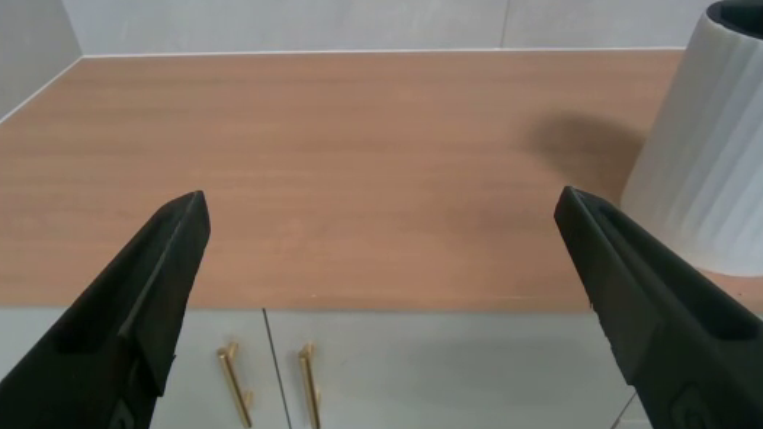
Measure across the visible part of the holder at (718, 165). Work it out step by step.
Physical size ≈ 22.5 cm
Opposite edges: (718, 2), (718, 272)
Size in the image = 272 - 2 = 270 px
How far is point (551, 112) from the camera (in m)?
0.680
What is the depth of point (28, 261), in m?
0.458
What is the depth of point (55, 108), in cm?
73.0
